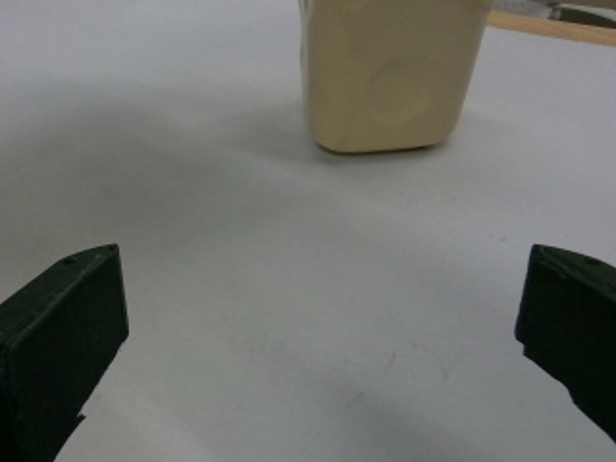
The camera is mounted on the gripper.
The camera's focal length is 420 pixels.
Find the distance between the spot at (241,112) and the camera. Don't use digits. twenty-eight centimetres
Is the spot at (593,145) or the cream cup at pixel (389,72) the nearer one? the cream cup at pixel (389,72)
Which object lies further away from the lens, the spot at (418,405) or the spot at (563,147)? the spot at (563,147)
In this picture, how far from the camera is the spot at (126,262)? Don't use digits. nineteen centimetres
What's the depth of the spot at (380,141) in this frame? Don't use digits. twenty-three centimetres
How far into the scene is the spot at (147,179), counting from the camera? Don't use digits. twenty-three centimetres
